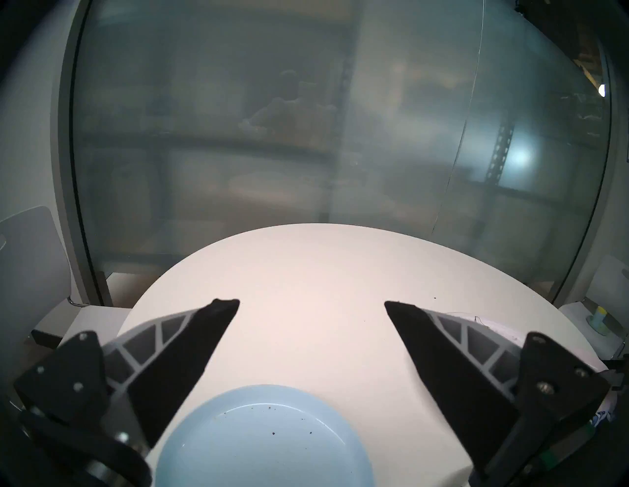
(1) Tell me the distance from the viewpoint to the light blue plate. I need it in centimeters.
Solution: around 20.6 cm
